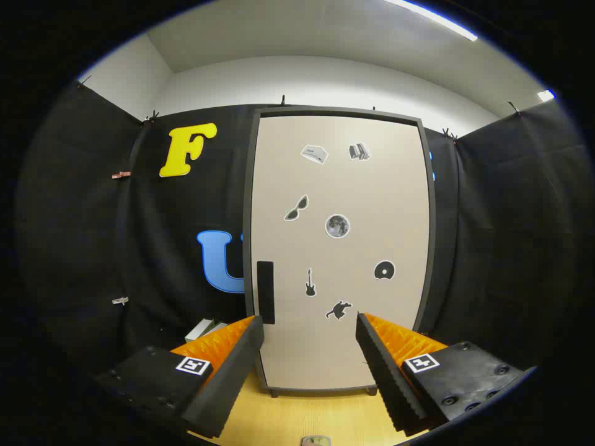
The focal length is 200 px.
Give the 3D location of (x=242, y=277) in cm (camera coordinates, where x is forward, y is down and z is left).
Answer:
(79.3, 25.5, 23.2)

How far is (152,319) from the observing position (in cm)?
75.0

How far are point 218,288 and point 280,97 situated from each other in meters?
1.129

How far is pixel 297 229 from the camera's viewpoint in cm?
36.3

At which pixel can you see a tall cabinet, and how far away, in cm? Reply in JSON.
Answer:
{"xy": [341, 248], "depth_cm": 35.7}

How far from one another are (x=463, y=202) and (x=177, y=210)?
1.457m

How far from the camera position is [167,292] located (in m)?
0.779

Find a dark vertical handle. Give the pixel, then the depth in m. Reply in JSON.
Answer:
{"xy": [266, 292], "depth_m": 0.361}

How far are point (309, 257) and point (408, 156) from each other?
1.023 ft

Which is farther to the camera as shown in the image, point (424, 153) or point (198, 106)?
point (198, 106)

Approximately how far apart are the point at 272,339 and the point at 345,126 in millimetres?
532

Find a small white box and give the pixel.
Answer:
[199, 330]

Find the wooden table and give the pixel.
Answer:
(305,414)

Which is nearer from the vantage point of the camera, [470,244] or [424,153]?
[424,153]

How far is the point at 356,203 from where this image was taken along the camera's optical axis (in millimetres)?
359

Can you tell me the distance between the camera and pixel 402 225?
35.1 centimetres

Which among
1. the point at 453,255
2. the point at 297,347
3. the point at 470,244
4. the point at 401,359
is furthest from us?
the point at 453,255

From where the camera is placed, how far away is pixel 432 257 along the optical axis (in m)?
0.342

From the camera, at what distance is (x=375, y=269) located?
0.351m

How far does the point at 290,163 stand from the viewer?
36.9 centimetres

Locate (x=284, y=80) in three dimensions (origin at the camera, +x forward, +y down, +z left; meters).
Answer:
(0.899, -0.958, 0.096)
